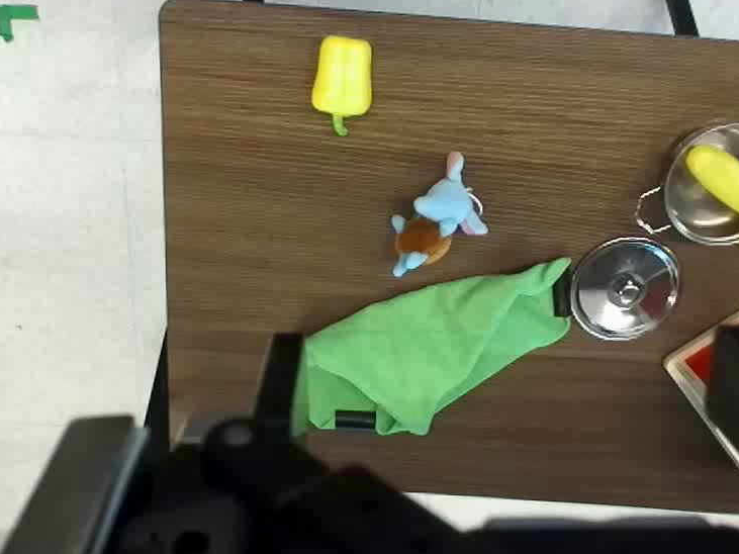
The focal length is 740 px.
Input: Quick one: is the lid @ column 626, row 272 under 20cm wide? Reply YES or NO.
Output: YES
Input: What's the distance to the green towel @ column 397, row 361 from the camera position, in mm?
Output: 668
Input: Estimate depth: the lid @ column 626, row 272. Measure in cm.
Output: 65.6
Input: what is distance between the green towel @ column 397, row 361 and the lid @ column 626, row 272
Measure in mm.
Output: 217
